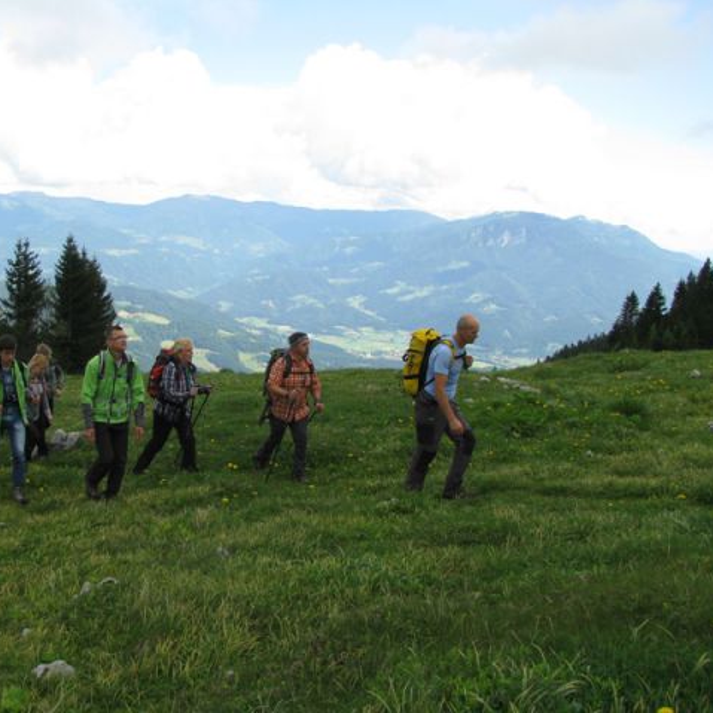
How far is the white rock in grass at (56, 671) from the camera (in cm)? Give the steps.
Opposite edges: (32, 672), (75, 669)
Physical size ≈ 33.2 cm
Size in the image = sqrt((75 - 32)^2 + (672 - 669)^2) = 43 px
Focal length ≈ 630 px
Distance from the camera = focal length * physical size / size in the image = 630 * 33.2 / 43 = 486.4 cm
